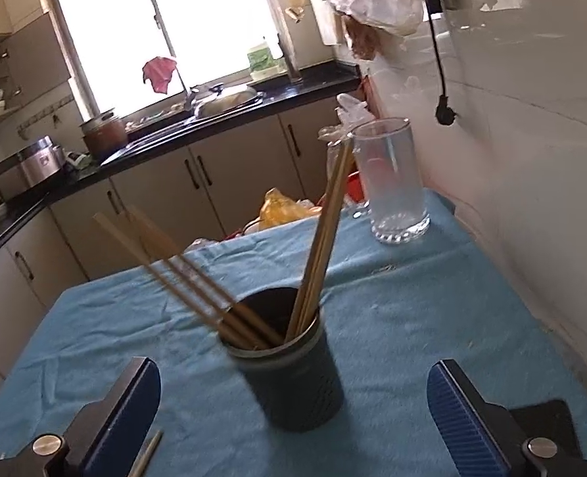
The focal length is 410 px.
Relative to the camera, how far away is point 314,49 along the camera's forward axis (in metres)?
1.780

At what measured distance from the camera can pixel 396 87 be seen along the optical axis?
0.988 metres

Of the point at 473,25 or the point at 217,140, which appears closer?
the point at 473,25

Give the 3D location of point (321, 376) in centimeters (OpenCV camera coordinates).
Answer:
(2.1, 10.4, 29.2)

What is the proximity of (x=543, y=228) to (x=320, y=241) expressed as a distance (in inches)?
14.76

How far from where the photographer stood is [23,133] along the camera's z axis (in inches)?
74.58

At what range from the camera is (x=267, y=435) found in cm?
31.4

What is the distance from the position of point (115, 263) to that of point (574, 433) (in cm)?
180.2

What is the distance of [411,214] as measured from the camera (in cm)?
51.0

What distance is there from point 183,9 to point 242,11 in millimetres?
312

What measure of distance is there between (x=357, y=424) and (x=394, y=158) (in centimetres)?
31.0

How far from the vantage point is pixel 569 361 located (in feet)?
1.389

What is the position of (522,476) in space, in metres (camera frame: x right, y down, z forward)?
(0.047, 0.048, 0.061)

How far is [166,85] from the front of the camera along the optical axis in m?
1.715

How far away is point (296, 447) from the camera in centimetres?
29.6

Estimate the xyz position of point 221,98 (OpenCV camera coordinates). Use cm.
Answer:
(-29.4, -58.1, 158.0)

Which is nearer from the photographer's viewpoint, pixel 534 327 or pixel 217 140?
pixel 534 327

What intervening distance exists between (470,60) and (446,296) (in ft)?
1.229

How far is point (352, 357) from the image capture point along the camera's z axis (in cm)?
36.9

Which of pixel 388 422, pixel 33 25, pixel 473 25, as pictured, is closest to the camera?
pixel 388 422

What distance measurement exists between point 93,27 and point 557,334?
234.3 cm

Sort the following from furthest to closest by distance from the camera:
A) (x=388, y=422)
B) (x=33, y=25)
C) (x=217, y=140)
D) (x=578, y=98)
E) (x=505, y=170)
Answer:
(x=33, y=25) → (x=217, y=140) → (x=505, y=170) → (x=578, y=98) → (x=388, y=422)

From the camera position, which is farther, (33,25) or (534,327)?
(33,25)
